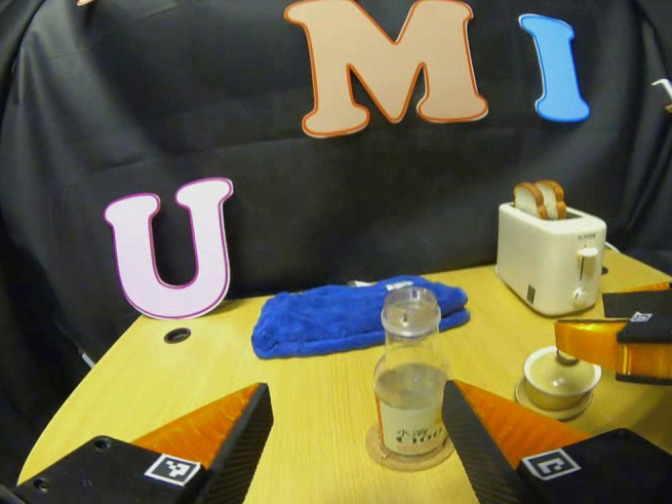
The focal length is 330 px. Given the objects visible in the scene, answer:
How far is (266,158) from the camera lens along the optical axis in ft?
1.74

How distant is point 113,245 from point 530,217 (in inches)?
30.31

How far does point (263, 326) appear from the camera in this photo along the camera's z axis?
45.1 cm

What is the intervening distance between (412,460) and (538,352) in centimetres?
17.9

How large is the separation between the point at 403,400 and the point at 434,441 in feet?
0.26

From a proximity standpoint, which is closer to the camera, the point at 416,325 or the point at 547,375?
the point at 416,325

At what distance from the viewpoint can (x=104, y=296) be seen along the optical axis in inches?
23.57

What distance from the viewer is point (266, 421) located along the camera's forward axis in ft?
0.42

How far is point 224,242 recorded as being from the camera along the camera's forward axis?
556 mm

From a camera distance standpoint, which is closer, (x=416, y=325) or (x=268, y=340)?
(x=416, y=325)

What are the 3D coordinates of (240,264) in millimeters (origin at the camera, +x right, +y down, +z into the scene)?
(-182, 27, 606)

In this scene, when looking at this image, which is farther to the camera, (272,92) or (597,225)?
(272,92)

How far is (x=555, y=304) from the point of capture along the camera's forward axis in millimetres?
398

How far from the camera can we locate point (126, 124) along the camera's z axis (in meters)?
0.48

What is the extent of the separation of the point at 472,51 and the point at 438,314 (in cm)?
56.6

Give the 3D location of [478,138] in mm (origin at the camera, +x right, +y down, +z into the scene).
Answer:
(259, -238, 528)

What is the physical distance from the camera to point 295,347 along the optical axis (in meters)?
0.43

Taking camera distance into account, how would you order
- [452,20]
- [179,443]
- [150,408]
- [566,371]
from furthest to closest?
[452,20] > [150,408] > [566,371] > [179,443]

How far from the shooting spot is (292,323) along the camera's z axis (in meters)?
0.45

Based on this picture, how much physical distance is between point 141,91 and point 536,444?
70.5cm

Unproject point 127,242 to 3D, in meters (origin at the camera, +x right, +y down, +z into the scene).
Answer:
(-0.401, -0.018, 0.541)

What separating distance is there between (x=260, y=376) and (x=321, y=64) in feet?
1.78

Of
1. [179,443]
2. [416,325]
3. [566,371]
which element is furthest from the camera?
[566,371]
